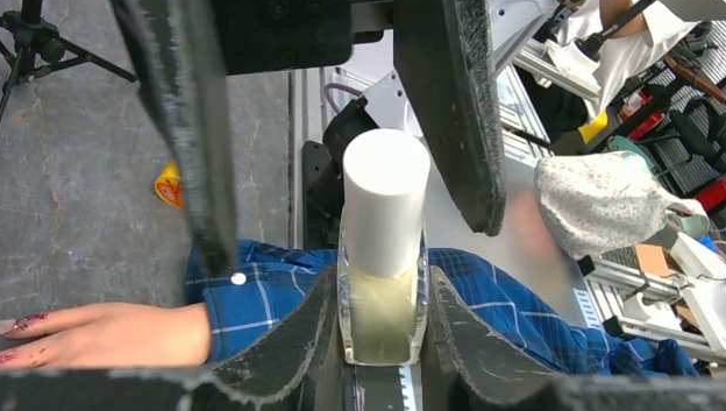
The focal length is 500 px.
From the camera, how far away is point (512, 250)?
0.751m

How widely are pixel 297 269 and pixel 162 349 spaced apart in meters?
0.144

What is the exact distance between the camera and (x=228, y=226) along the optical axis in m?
0.093

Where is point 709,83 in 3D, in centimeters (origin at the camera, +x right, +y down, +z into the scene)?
(226.1, -79.9, 314.4)

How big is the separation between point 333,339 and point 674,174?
438.4cm

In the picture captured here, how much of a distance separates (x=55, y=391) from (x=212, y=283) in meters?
0.407

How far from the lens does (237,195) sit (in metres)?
0.556

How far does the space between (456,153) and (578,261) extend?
2.669 feet

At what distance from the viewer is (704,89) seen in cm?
308.0

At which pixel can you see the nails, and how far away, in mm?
(21,324), 361 mm

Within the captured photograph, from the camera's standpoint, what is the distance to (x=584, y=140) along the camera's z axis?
9.424ft

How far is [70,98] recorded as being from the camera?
52.6 centimetres

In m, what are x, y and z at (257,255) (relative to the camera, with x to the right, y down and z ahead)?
(-0.098, 0.047, 0.477)

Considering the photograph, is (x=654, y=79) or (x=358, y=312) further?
(x=654, y=79)

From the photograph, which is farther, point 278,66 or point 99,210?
point 99,210

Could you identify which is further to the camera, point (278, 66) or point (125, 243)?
point (125, 243)

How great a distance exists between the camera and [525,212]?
0.844 metres

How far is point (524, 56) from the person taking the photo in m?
1.316
